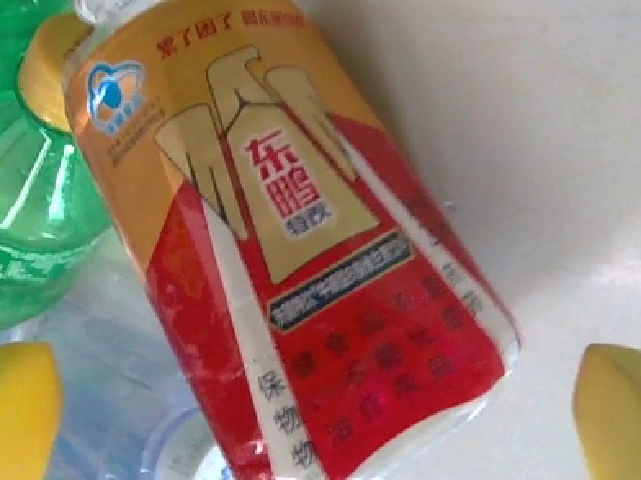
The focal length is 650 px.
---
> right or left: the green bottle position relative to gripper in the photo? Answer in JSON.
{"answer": "left"}
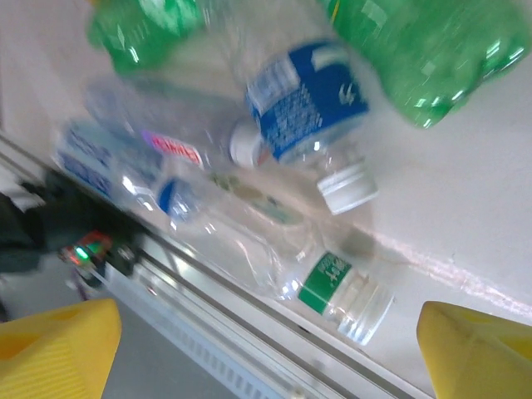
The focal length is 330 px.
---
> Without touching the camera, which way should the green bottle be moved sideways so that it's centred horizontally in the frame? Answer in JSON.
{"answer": "right"}
